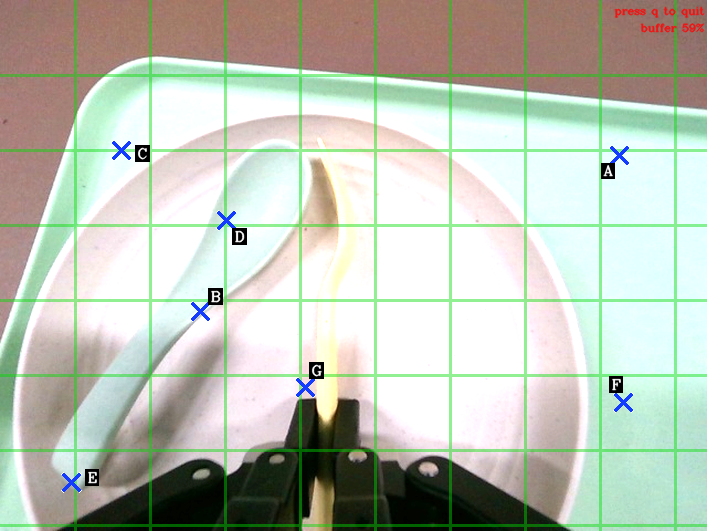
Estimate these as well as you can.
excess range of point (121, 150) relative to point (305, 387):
1.3in
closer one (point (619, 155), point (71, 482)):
point (71, 482)
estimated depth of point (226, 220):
6.4in
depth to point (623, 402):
6.1in
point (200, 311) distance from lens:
6.3in
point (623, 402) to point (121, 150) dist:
9.3in
